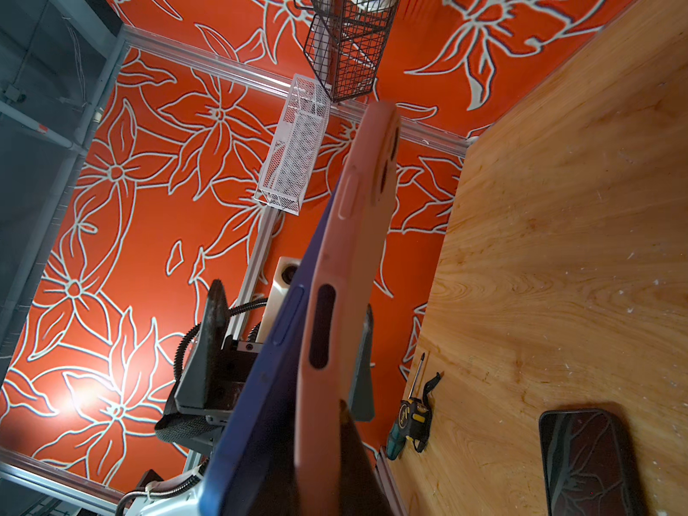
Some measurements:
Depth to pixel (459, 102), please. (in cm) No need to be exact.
About 65 cm from the camera.
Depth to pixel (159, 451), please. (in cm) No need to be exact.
About 66 cm from the camera.
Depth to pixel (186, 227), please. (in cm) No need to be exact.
About 70 cm from the camera.
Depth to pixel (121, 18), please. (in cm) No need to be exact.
About 67 cm from the camera.
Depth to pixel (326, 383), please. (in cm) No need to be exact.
About 7 cm from the camera.
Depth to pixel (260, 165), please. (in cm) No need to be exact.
About 74 cm from the camera.
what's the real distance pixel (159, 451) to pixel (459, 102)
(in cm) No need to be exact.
roughly 102 cm
